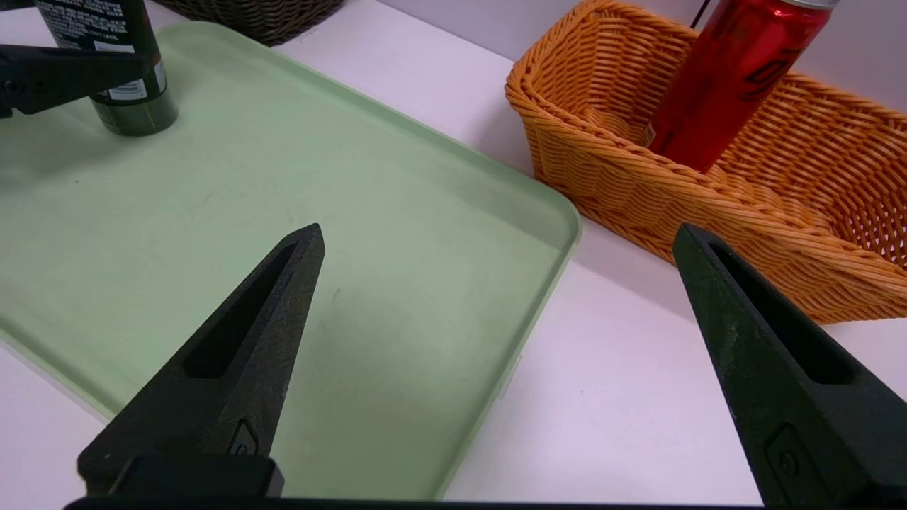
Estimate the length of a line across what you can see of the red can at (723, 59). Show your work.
Physical size ≈ 5.4 cm
Edges: (697, 39), (767, 94)
Apparent size = √((767 - 697)² + (94 - 39)²) = 89 px
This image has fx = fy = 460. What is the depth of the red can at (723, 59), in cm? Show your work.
Depth = focal length × physical size / apparent size = 460 × 5.4 / 89 = 27.9 cm
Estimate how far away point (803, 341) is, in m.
0.08
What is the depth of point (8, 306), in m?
0.23
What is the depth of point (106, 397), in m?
0.22
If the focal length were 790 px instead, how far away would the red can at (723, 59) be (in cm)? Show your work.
Depth = focal length × physical size / apparent size = 790 × 5.4 / 89 = 47.9 cm
